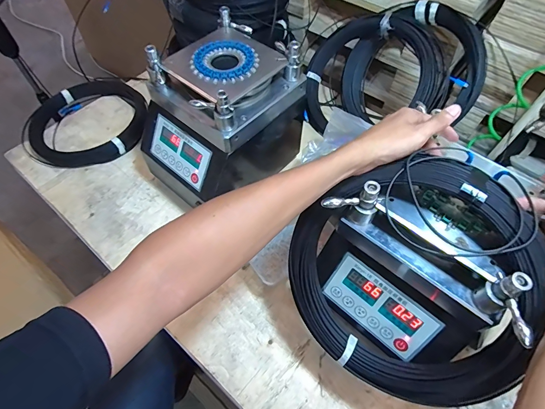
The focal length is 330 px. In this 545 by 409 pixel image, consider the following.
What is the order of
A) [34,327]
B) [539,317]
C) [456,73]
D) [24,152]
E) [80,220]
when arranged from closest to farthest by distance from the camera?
[34,327] → [539,317] → [80,220] → [24,152] → [456,73]

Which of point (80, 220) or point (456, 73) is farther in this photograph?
point (456, 73)

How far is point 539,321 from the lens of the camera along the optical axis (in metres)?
0.344

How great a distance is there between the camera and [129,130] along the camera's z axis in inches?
31.69

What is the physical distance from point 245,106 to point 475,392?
1.700ft

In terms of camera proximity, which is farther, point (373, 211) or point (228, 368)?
point (228, 368)

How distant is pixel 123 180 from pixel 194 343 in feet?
1.402

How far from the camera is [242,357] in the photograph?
571 mm

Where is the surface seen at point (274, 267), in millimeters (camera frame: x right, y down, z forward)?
(3, 127, 659)

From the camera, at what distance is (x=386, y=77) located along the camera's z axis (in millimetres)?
1064

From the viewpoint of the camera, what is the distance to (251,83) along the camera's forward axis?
22.23 inches

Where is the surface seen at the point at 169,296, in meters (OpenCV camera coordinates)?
(-0.087, 0.077, 0.277)

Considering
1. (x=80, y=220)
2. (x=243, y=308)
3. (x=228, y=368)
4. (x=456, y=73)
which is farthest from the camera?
(x=456, y=73)

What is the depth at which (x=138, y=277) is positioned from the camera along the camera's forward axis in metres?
0.267

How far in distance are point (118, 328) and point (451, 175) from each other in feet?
1.210

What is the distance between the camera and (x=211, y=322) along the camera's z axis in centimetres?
60.1

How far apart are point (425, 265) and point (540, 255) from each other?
4.44 inches

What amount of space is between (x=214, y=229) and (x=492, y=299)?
12.28 inches

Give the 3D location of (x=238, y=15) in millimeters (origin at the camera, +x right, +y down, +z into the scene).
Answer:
(-81, -454, 793)

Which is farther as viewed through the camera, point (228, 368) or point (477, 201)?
point (228, 368)

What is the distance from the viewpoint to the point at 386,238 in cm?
43.6

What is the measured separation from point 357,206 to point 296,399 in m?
0.342

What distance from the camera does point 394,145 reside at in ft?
1.291
